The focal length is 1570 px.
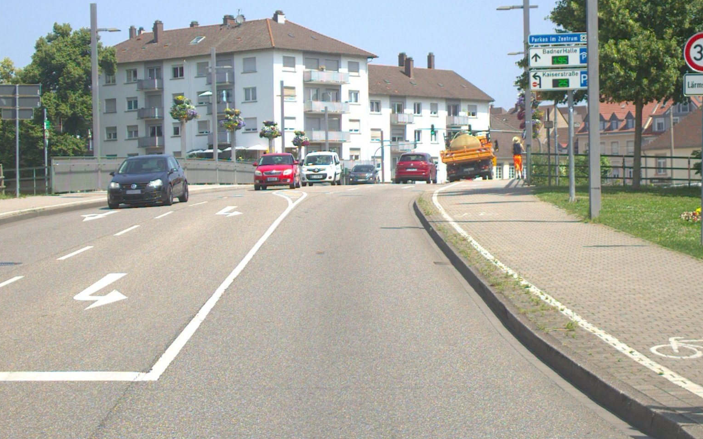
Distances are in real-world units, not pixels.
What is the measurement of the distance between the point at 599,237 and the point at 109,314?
11806 millimetres

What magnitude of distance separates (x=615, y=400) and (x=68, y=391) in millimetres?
3959

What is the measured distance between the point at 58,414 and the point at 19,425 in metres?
0.47

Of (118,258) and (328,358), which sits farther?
(118,258)

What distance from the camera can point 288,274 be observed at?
22.0m

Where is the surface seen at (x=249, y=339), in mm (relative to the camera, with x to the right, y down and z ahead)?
(-960, 1126, 14800)

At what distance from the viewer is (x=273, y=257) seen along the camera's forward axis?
25033 mm

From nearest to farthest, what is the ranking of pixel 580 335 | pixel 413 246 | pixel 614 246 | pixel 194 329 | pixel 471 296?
pixel 580 335, pixel 194 329, pixel 471 296, pixel 614 246, pixel 413 246

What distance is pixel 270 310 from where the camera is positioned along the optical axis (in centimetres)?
1752

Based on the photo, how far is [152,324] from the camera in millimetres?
15873

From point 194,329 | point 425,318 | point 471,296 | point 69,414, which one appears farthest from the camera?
point 471,296

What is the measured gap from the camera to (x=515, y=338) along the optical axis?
602 inches

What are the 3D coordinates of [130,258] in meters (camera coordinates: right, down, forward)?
(-3.51, 0.62, 24.87)

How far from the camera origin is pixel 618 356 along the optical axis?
1275cm

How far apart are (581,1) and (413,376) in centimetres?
3311

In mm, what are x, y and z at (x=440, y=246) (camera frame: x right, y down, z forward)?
(1576, 466, 27787)

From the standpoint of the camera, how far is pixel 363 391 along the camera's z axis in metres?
11.6

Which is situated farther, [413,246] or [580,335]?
[413,246]

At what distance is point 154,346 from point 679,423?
585 centimetres

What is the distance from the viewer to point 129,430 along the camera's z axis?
9.88 metres

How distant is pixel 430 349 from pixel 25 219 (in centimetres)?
2502

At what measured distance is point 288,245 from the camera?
27.7m
